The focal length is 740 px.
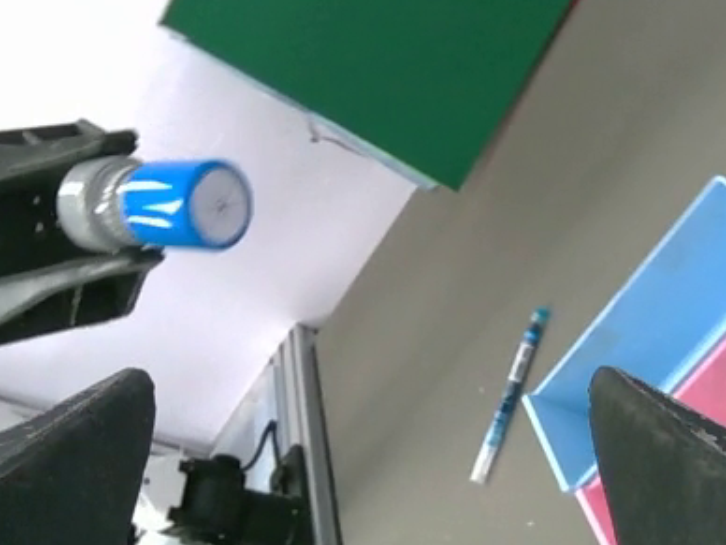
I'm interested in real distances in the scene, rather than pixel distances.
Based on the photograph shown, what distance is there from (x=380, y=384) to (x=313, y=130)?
31.5 cm

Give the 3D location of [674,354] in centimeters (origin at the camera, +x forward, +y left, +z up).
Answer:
(42.6, -18.4, -4.9)

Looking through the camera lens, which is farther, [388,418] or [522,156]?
[388,418]

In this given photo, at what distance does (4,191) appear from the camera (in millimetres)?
298

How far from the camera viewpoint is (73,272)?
255 millimetres

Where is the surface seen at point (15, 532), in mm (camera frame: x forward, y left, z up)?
(93, 44, -33)

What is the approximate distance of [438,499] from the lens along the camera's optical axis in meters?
0.596

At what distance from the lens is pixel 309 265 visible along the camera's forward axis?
983mm

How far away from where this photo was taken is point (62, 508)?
0.107m

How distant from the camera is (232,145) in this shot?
868 mm

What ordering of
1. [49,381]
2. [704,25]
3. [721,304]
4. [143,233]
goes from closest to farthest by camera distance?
[143,233] < [721,304] < [704,25] < [49,381]

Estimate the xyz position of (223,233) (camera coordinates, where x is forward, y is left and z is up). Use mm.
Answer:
(220, 41, 12)

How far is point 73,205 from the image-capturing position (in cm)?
24.2

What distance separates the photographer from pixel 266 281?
0.991 meters

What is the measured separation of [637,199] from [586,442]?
0.637ft

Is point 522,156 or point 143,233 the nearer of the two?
point 143,233

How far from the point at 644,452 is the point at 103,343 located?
38.69 inches

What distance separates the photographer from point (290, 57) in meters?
0.662

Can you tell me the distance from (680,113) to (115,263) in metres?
0.417

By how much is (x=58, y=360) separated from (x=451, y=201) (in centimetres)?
60.5

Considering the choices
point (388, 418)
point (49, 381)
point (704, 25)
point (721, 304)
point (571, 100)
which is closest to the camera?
point (721, 304)

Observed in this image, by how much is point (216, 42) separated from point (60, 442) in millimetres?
593

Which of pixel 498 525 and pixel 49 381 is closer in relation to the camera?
pixel 498 525
